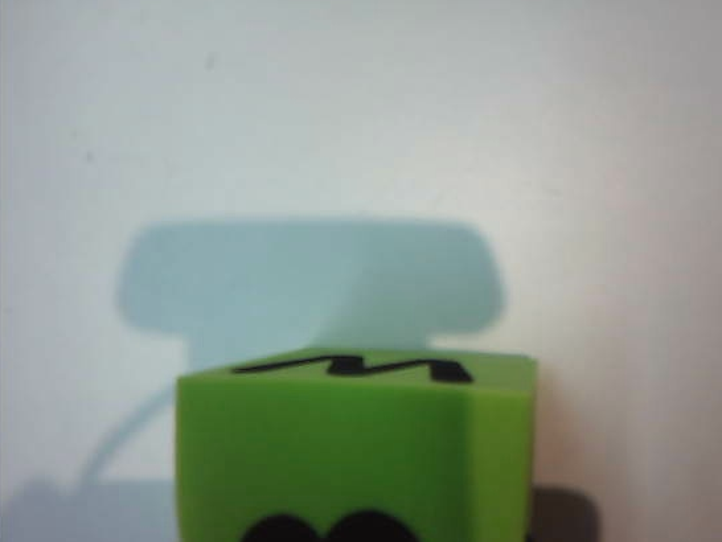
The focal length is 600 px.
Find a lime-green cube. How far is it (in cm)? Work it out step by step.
Pixel: (355, 480)
Edge pixels: (177, 485), (528, 485)
Size in the image = 528 − 177 = 351 px
Actual size ≈ 4.8 cm
Depth = focal length × actual size / size in the image = 600 × 4.8 / 351 = 8.2 cm
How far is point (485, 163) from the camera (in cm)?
12.7
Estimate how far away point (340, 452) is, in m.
0.080
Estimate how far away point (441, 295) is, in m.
0.130
